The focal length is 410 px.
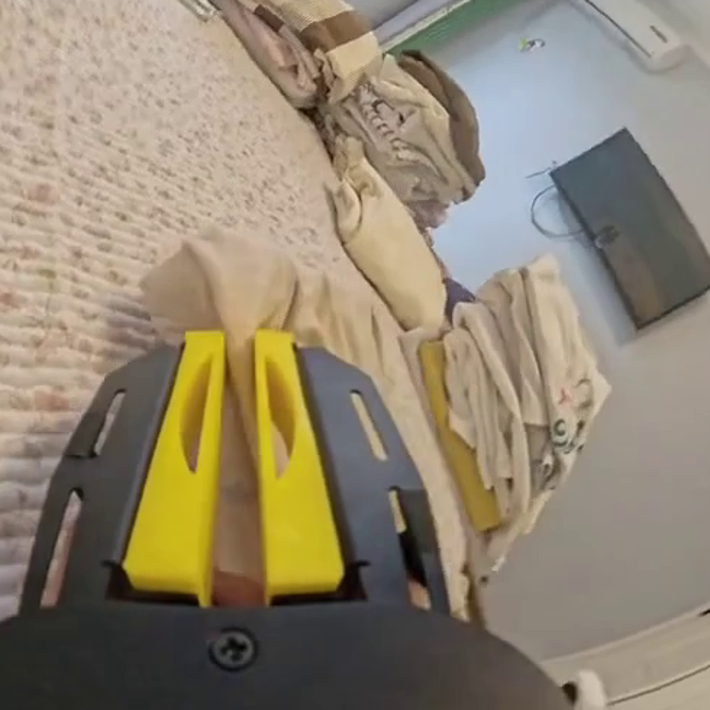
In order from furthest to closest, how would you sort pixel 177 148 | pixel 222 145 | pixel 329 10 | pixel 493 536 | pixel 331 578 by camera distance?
pixel 329 10
pixel 493 536
pixel 222 145
pixel 177 148
pixel 331 578

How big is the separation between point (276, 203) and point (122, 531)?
421 millimetres

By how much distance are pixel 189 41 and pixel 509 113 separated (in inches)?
88.84

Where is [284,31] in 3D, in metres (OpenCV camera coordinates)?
(-0.099, -0.622, 0.637)

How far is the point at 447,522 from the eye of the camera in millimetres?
476

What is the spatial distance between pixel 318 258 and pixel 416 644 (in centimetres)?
44.4

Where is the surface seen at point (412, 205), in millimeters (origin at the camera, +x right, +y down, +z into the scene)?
(137, -326, 882)

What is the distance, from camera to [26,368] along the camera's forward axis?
0.399ft

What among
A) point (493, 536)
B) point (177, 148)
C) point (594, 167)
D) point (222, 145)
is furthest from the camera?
point (594, 167)

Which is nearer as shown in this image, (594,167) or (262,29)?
(262,29)

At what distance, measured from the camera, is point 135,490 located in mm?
67

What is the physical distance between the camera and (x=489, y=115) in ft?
7.115

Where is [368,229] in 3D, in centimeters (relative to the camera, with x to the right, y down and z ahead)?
(2.4, -17.5, 57.0)

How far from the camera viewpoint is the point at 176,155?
0.928 ft

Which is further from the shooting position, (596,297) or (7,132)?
(596,297)

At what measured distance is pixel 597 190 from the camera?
1.870 m

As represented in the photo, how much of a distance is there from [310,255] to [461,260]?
1.962 metres

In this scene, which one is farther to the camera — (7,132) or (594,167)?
(594,167)

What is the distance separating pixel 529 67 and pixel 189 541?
2872 millimetres

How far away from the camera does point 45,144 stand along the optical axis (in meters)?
0.165

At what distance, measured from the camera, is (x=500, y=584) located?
6.797 feet

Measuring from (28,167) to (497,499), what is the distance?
23.79 inches

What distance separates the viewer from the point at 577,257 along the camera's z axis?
1.988 meters
